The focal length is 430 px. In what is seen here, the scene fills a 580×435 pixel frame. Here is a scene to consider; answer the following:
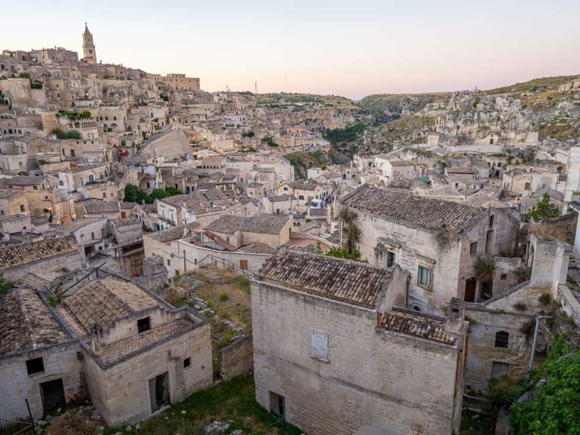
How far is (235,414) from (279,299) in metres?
4.10

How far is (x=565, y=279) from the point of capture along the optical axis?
45.7 feet

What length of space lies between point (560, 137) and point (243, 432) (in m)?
78.4

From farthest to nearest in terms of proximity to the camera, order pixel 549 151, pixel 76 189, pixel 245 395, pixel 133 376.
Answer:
pixel 549 151 → pixel 76 189 → pixel 245 395 → pixel 133 376

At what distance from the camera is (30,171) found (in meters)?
49.1

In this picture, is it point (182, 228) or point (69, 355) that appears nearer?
point (69, 355)

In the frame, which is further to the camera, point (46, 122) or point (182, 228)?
point (46, 122)

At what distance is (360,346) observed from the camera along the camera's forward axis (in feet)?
38.0

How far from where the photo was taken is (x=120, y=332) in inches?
532

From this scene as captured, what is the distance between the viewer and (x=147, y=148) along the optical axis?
66.2 metres

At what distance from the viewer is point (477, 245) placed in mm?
16392

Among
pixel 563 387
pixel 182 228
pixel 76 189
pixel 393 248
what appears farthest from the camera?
pixel 76 189

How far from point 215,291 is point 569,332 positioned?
15.0m

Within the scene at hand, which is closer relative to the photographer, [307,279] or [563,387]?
[563,387]

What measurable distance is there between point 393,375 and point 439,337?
1.63m

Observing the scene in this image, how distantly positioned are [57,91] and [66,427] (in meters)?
76.2

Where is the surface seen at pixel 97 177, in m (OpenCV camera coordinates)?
(-21.96, -4.61, 49.71)

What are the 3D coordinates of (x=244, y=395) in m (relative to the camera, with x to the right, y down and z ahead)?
(-1.52, 6.01, 14.53)

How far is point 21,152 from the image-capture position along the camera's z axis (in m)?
50.4

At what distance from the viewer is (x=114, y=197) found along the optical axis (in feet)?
157

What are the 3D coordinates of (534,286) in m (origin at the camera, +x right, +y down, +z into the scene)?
(8.34, 2.37, 14.41)

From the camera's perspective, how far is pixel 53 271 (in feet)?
68.3

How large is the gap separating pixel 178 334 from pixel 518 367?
1157 cm
